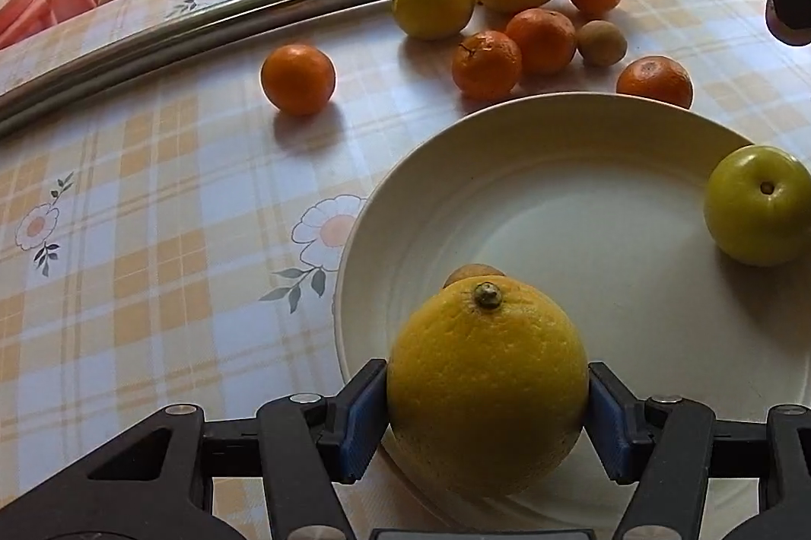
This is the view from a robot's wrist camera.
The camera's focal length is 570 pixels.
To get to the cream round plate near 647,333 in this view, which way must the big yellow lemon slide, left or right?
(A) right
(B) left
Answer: A
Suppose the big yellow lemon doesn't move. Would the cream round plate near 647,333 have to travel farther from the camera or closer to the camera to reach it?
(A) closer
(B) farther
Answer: A
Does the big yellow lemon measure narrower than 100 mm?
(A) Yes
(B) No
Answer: A
